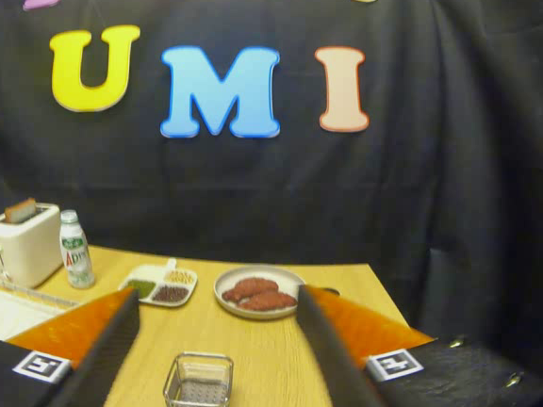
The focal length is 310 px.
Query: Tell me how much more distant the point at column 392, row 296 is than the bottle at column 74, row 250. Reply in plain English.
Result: The depth gap between the bottle at column 74, row 250 and the farther point at column 392, row 296 is 0.523 m.
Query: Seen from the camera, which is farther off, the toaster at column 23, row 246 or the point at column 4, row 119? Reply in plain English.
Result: Of the pair the toaster at column 23, row 246 and the point at column 4, row 119, the one farther out is the point at column 4, row 119.
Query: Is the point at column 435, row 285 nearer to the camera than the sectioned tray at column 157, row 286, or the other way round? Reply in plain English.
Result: Between the sectioned tray at column 157, row 286 and the point at column 435, row 285, the one closer to the camera is the sectioned tray at column 157, row 286.
